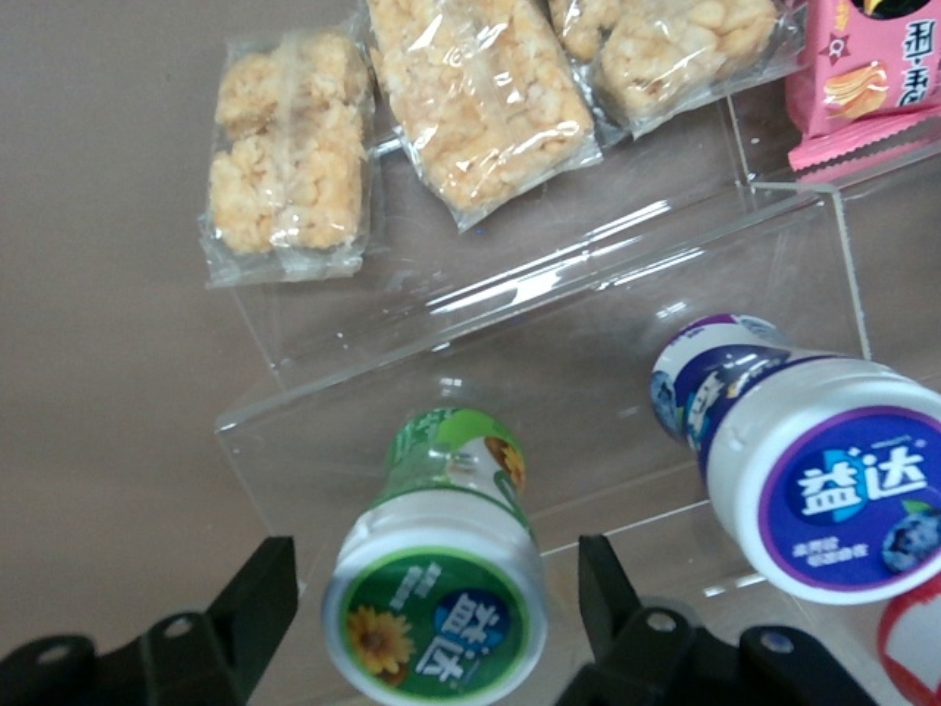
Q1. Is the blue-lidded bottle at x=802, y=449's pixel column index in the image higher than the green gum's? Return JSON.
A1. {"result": "yes"}

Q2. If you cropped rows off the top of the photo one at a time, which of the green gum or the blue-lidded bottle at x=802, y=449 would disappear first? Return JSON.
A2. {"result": "the blue-lidded bottle"}

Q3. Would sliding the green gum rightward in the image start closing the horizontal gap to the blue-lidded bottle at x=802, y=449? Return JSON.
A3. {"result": "yes"}

